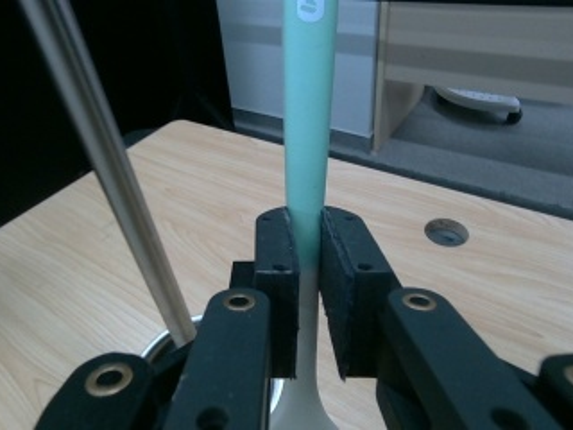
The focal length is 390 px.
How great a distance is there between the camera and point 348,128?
1669mm

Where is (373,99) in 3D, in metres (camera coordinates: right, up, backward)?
(0.339, 0.453, -1.538)

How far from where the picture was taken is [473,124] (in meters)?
1.786

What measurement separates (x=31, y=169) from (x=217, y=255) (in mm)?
1370

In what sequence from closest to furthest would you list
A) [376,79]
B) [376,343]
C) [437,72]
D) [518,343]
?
[376,343], [518,343], [437,72], [376,79]

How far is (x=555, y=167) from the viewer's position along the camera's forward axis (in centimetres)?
149.9

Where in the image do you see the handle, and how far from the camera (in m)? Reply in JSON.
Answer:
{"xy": [308, 117], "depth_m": 0.089}

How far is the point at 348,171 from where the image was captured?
0.584 m

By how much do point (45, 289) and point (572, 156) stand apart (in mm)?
1797

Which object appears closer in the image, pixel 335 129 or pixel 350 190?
pixel 350 190

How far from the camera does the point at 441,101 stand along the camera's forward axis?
1.977m

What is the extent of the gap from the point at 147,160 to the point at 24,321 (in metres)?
0.324

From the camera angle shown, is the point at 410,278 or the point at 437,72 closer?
the point at 410,278

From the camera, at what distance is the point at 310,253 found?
0.112 m

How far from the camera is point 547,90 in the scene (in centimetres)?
123.7

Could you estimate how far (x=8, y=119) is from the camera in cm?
135.0

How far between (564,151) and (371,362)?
6.113ft

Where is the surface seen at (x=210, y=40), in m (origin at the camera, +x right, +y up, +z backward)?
(-0.294, 0.672, -1.483)
